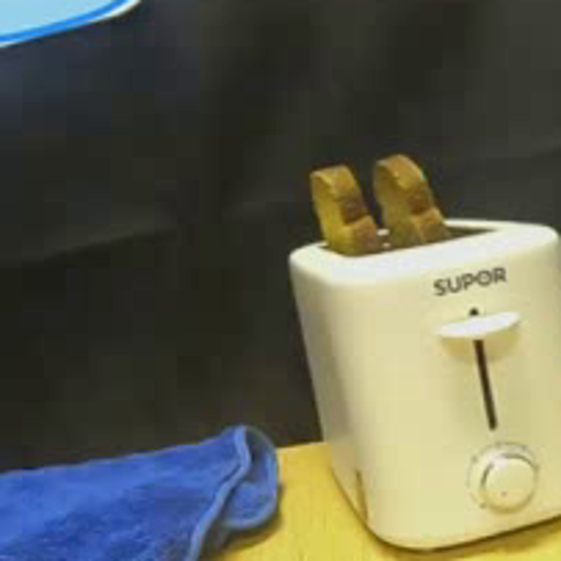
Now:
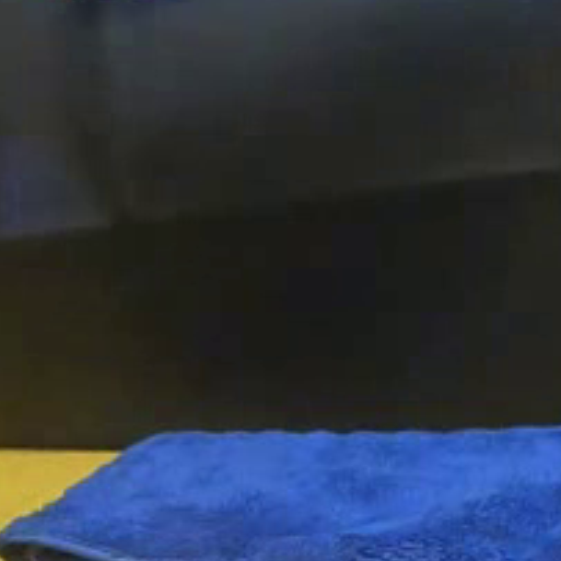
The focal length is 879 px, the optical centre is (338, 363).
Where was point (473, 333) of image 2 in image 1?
[94, 378]
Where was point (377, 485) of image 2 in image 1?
[1, 513]
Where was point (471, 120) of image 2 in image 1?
[64, 201]
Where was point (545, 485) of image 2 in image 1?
[110, 500]
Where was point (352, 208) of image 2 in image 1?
out of view
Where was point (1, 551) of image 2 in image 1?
out of view
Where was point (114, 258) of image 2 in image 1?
out of view
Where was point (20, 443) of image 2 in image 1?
out of view
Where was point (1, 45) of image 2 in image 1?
out of view
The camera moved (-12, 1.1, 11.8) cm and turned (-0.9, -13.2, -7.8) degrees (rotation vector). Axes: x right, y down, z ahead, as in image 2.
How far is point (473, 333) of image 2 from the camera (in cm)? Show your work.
Match in image 1: (94, 378)
Lens distortion: too large to triangulate
Estimated depth ≈ 56.5 cm
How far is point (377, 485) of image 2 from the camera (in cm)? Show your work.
Match in image 1: (1, 513)
Lens distortion: too large to triangulate
Estimated depth ≈ 42.7 cm
